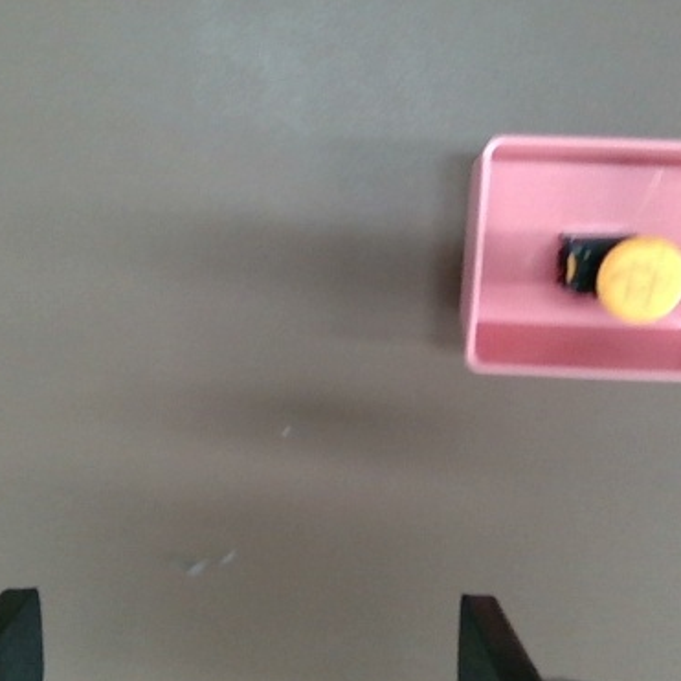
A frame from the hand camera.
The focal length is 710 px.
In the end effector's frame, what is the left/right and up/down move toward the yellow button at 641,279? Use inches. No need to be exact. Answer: right by 6 in, up by 3 in
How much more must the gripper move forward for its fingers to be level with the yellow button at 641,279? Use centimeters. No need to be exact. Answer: 16 cm
